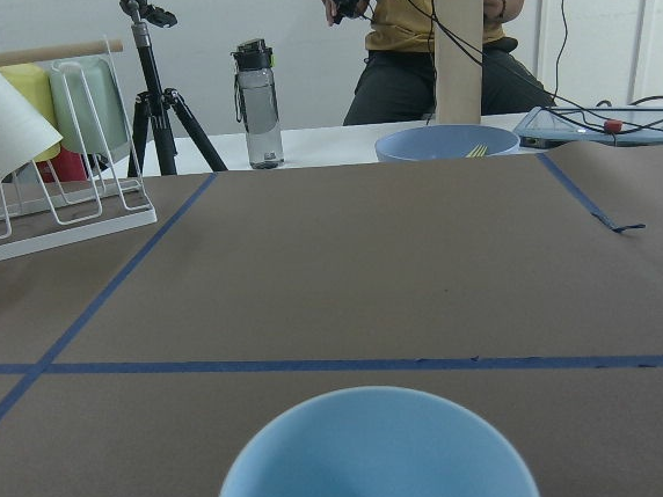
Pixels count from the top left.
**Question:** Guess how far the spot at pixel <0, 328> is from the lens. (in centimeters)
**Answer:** I'd say 38.5 cm.

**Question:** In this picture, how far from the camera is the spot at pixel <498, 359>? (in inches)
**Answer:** It's about 12.1 in away.

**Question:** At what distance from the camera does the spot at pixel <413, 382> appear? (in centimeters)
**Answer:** Approximately 29.7 cm.

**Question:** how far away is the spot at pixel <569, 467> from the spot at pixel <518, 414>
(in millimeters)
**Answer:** The distance is about 36 mm.

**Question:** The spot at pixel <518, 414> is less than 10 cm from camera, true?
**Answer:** Nope

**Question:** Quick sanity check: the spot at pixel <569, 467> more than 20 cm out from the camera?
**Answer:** Yep

